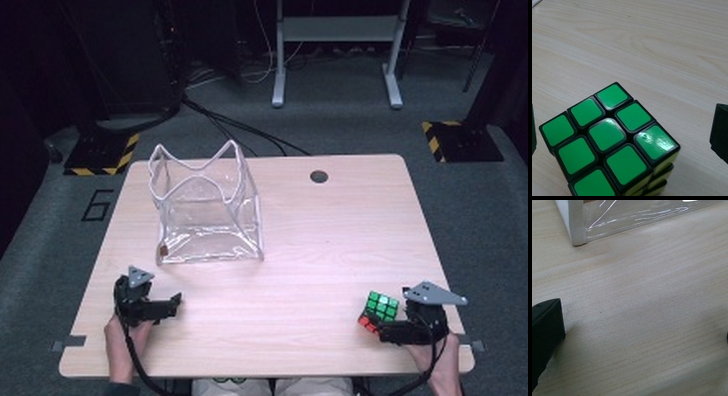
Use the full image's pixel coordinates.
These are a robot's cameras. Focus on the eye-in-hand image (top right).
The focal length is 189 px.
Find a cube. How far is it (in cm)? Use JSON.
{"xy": [608, 140], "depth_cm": 9.8}
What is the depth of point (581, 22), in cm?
26.7
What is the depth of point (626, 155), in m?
0.09
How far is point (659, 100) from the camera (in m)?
0.18
